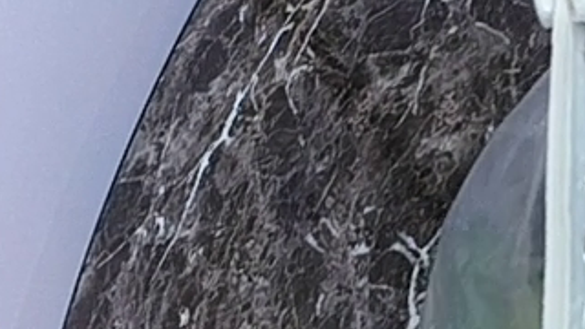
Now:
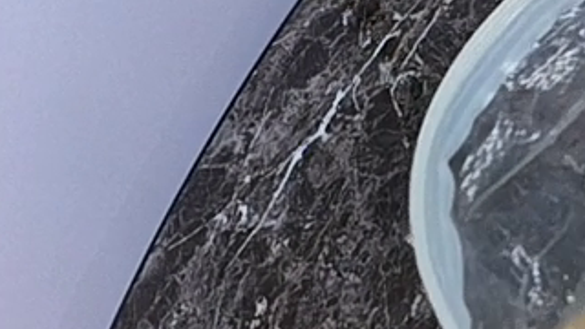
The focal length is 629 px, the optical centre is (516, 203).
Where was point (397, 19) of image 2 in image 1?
[290, 11]
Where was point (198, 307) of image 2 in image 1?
[130, 323]
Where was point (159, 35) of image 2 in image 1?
[64, 58]
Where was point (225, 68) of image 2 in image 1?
[133, 78]
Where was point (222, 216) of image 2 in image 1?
[142, 230]
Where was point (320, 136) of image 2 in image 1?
[224, 140]
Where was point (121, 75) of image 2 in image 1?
[31, 105]
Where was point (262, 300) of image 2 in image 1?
[184, 311]
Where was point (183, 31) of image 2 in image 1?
[87, 50]
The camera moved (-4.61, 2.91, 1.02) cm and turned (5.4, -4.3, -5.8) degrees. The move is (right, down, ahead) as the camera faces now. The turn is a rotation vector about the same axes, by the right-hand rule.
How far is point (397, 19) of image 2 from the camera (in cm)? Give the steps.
Same point in image 1: (290, 11)
Lens distortion: too large to triangulate
Depth by eye ≈ 60.7 cm
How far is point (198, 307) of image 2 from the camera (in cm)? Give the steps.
Same point in image 1: (130, 323)
Lens distortion: too large to triangulate
Depth by eye ≈ 45.7 cm
